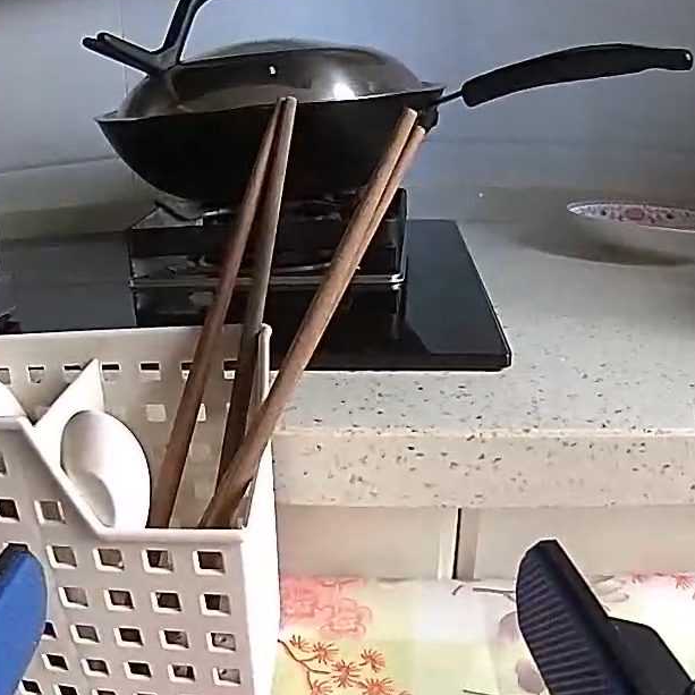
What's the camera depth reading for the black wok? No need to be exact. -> 47 cm
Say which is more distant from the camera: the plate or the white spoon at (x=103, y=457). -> the plate
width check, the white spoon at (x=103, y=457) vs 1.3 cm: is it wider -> yes
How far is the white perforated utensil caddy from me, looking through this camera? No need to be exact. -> 23 cm
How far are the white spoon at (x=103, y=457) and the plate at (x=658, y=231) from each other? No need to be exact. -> 54 cm
